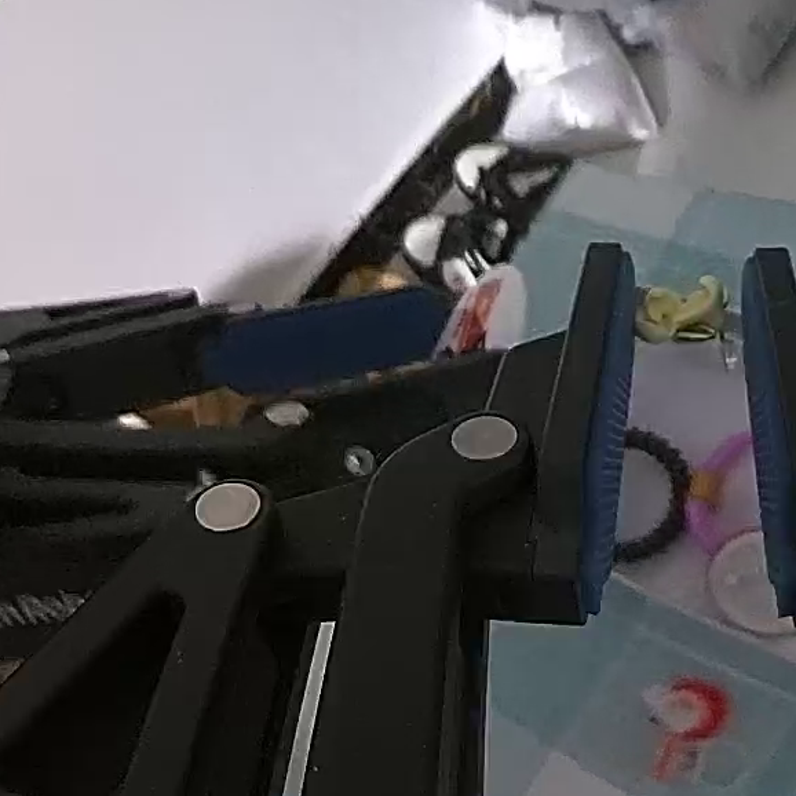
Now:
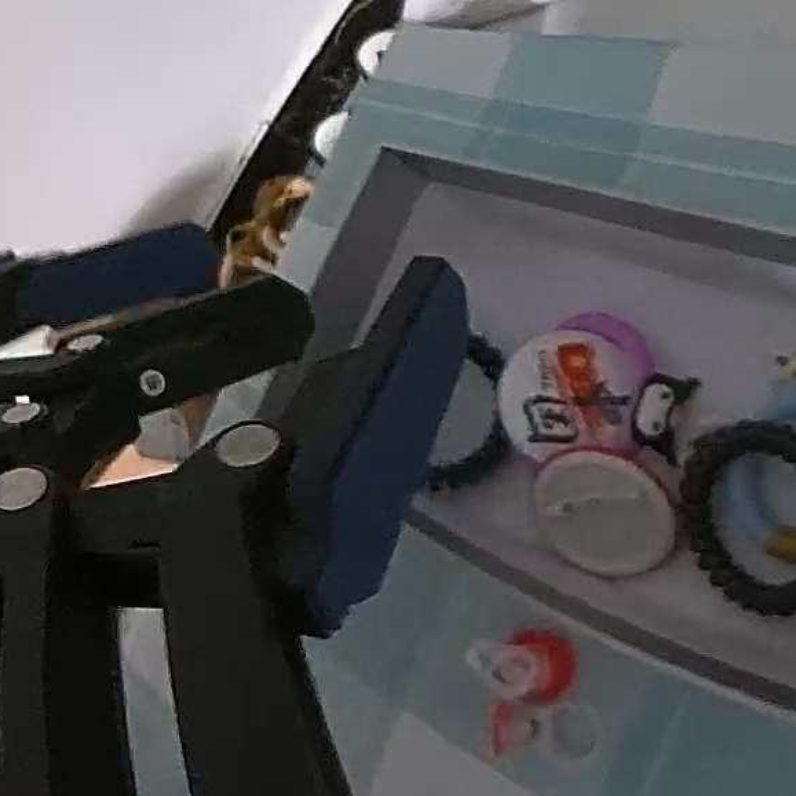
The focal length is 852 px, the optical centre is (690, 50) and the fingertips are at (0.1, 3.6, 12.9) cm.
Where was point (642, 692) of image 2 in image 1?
[786, 731]
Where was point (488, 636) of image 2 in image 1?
[654, 685]
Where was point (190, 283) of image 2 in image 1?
[400, 355]
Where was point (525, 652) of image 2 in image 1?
[689, 696]
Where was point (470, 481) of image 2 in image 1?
[645, 557]
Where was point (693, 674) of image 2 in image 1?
out of view
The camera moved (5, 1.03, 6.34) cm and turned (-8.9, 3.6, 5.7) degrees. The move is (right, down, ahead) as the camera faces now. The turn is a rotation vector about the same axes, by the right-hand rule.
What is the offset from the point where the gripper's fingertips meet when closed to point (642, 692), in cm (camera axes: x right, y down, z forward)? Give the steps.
In image 1: (786, 731)
Lens distortion: too large to triangulate
Estimated depth ≈ 18.1 cm
Right of the camera ≈ -1.3 cm
Down from the camera ≈ 17.3 cm
From the fingertips = (right, down, depth) − fingertips = (-1.3, 17.3, 18.1) − (0.1, 3.6, 12.9) = (-1.4, 13.7, 5.2) cm
Is that point where the fingertips would close? no
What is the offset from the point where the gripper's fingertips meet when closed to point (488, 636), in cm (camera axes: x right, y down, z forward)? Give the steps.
In image 1: (654, 685)
Lens distortion: too large to triangulate
Estimated depth ≈ 20.4 cm
Right of the camera ≈ -6.0 cm
Down from the camera ≈ 17.4 cm
From the fingertips = (right, down, depth) − fingertips = (-6.0, 17.4, 20.4) − (0.1, 3.6, 12.9) = (-6.1, 13.8, 7.5) cm
Is that point where the fingertips would close? no
